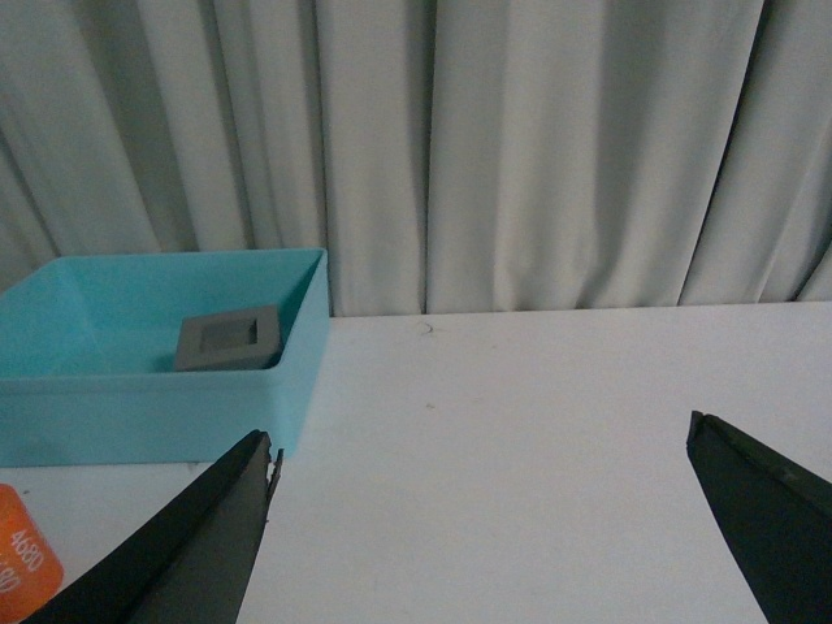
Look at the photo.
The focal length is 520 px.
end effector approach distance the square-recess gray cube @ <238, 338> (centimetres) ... 33
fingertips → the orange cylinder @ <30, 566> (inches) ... 15
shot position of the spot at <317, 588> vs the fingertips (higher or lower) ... lower
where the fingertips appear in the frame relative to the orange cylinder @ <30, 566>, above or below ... above
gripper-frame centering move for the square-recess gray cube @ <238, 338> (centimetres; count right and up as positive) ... [-17, -19]
